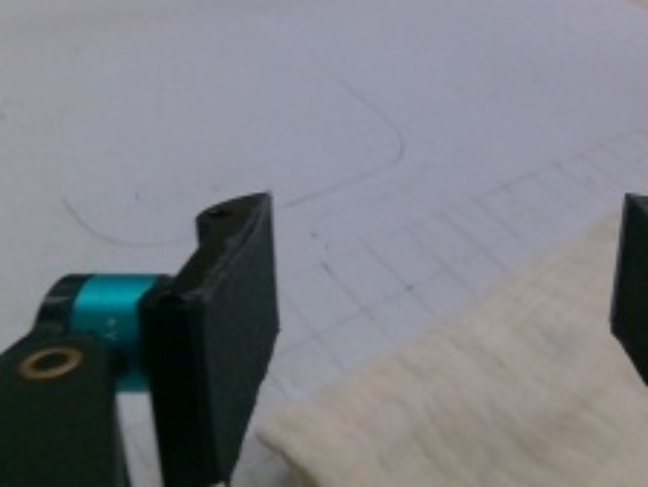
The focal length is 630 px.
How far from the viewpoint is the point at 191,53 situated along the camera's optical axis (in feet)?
1.041

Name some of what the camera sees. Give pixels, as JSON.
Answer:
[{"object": "towel", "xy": [580, 413]}]

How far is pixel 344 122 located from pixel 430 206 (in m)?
0.065

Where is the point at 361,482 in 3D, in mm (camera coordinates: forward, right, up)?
(146, 9, -55)

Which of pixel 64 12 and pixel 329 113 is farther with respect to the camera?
pixel 64 12

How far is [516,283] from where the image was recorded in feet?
0.688

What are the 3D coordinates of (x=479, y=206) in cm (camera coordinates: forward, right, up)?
(25.9, 6.6, 1.6)

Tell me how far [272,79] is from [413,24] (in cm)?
12.5

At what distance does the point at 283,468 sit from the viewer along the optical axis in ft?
0.549

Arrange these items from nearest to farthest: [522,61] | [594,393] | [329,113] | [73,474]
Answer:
[73,474]
[594,393]
[329,113]
[522,61]

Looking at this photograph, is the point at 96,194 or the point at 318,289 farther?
the point at 96,194

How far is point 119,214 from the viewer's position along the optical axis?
22.8cm

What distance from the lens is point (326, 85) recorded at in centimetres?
31.4

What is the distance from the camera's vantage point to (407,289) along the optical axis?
219 mm

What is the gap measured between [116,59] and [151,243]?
129 mm

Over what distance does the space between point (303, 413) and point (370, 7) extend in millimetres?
308

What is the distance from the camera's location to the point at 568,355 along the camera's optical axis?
0.616 ft

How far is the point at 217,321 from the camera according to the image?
0.075 metres
